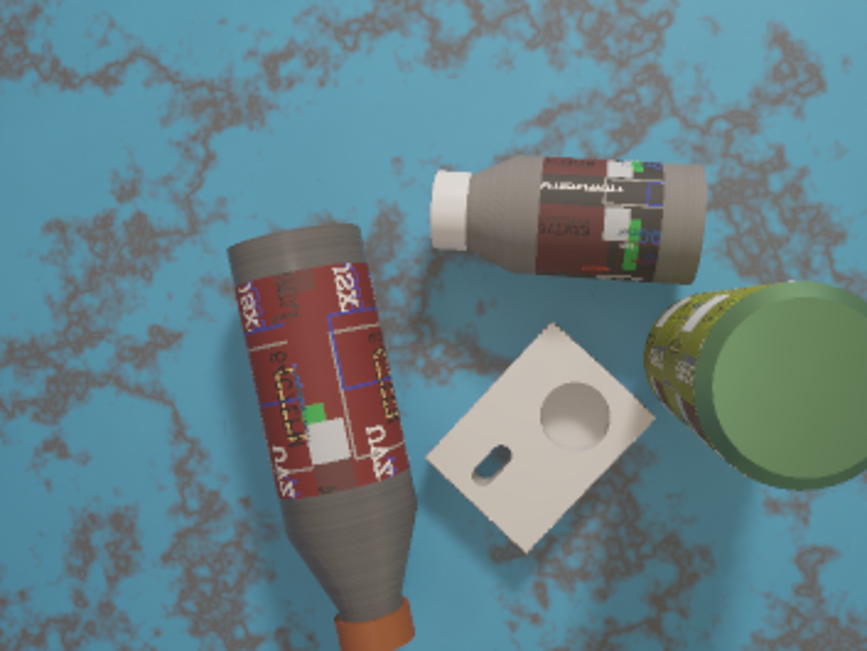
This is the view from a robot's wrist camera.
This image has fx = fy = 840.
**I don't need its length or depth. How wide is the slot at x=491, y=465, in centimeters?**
0.9

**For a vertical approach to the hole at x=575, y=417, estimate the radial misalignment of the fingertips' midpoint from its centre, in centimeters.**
1.9

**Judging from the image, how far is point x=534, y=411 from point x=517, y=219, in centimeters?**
7.8

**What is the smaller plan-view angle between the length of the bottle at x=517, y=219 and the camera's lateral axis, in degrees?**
4

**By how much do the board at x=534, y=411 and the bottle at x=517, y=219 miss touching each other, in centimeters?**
1.8

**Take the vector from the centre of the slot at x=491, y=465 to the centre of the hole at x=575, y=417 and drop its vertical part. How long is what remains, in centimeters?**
3.8

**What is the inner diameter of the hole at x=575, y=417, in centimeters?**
2.8

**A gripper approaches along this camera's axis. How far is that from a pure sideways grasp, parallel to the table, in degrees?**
81

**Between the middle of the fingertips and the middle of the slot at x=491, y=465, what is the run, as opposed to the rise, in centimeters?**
2.2

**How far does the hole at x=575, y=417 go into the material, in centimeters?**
1.4

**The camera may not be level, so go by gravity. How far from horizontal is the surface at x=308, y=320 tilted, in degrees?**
14

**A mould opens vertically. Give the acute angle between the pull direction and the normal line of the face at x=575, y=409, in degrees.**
0

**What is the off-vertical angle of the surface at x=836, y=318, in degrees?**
89

